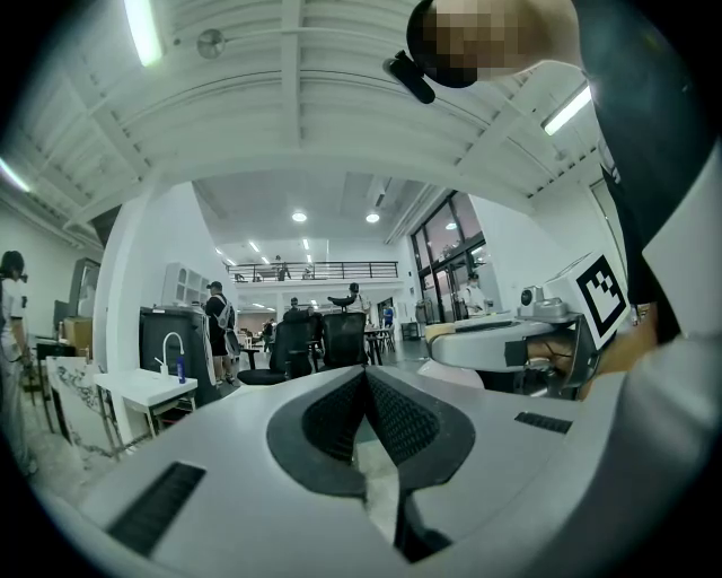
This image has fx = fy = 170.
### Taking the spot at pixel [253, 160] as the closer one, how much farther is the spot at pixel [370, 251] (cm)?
approx. 674 cm

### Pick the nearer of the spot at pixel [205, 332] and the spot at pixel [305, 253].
the spot at pixel [205, 332]

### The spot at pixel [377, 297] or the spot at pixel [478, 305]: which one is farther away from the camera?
the spot at pixel [377, 297]

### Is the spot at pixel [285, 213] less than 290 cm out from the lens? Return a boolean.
false

